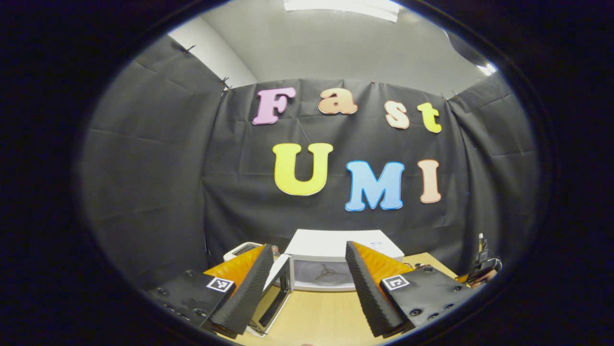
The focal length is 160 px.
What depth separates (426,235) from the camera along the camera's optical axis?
2.330 ft

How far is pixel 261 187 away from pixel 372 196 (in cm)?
64.2

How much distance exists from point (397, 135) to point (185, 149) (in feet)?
4.347

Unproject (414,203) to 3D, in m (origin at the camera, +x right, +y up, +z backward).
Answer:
(0.662, -0.188, -0.771)

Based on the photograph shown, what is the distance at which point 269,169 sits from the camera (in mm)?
871

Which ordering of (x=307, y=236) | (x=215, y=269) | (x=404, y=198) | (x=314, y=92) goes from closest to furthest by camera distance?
1. (x=215, y=269)
2. (x=307, y=236)
3. (x=404, y=198)
4. (x=314, y=92)

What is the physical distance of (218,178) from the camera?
86.7 centimetres

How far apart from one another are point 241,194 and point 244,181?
9.0 cm

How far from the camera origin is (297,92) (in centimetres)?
93.6

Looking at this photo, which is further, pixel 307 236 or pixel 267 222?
pixel 267 222

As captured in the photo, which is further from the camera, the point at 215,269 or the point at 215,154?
the point at 215,154

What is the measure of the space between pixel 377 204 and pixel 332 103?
0.775 metres

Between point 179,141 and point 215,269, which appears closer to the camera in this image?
point 215,269

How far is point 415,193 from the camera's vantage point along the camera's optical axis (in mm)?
777

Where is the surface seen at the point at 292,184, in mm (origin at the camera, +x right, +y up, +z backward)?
(-86, -51, -848)

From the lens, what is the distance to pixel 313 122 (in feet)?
2.947

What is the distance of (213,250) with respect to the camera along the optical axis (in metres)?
0.812

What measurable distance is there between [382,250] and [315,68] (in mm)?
2552

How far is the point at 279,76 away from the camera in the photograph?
2056 millimetres

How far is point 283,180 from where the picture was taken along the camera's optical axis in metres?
0.854

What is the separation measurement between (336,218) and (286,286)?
0.486 meters

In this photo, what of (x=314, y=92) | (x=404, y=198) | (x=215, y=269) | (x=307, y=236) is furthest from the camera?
(x=314, y=92)

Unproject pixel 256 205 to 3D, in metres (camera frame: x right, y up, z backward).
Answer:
(-0.293, -0.191, -0.836)
